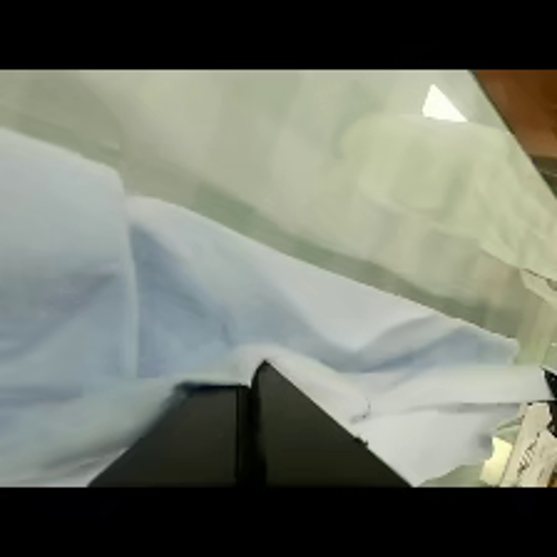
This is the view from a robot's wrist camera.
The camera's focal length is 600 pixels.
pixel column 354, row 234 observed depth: 14 in.
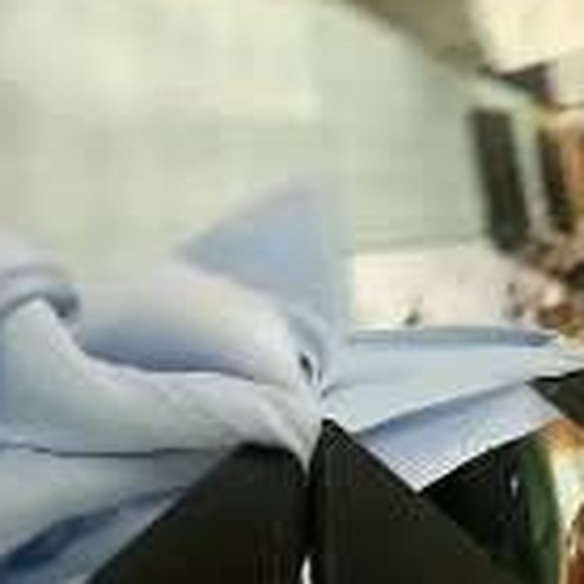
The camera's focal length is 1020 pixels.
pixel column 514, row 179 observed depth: 63 in.
